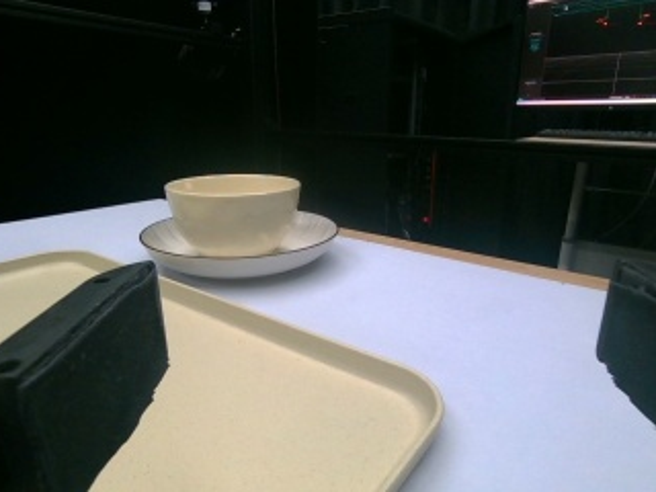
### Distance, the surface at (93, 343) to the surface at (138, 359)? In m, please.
Roughly 0.013 metres

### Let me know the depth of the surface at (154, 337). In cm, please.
Roughly 8.3 centimetres

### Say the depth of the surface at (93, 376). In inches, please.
Roughly 2.6 inches

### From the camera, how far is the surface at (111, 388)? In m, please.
Roughly 0.070 metres

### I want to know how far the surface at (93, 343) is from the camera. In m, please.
Roughly 0.065 metres

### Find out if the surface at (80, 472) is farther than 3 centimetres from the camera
Yep

